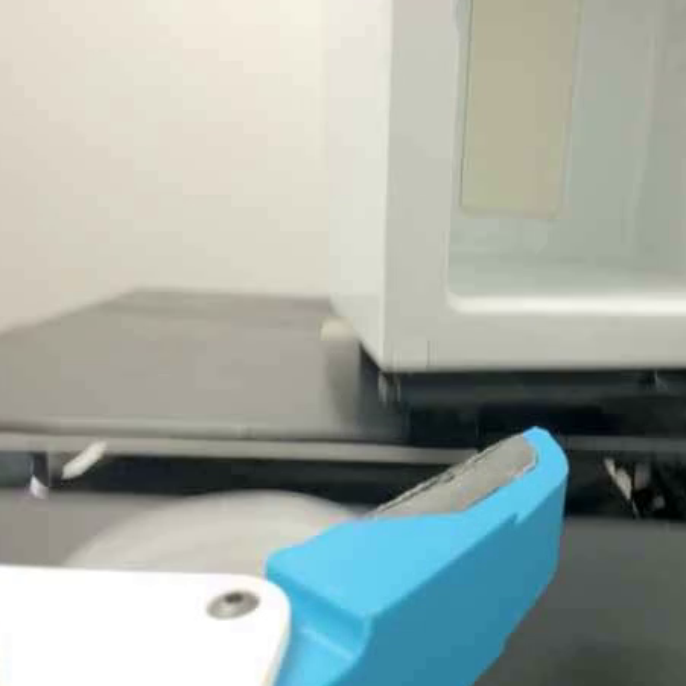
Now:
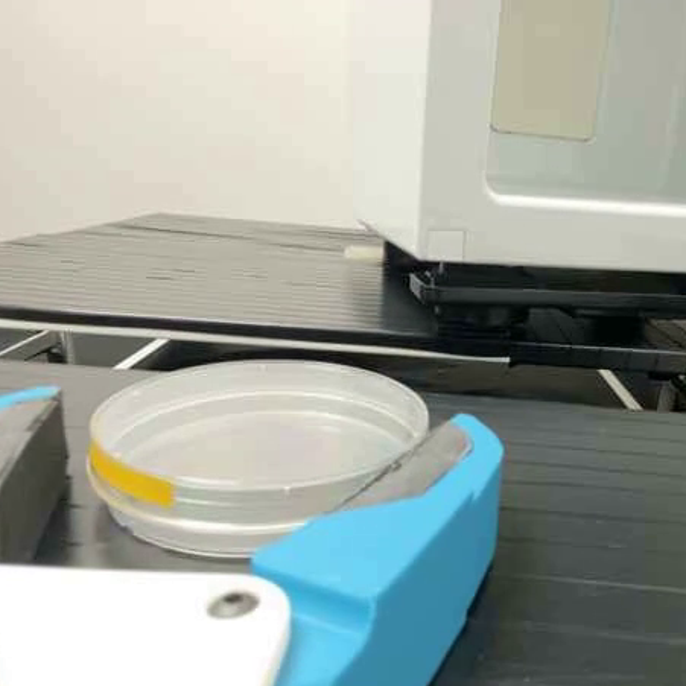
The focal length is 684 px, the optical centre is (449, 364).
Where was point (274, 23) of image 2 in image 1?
[238, 168]
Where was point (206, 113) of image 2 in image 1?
[171, 250]
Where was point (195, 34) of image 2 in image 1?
[162, 179]
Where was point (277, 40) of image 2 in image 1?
[241, 183]
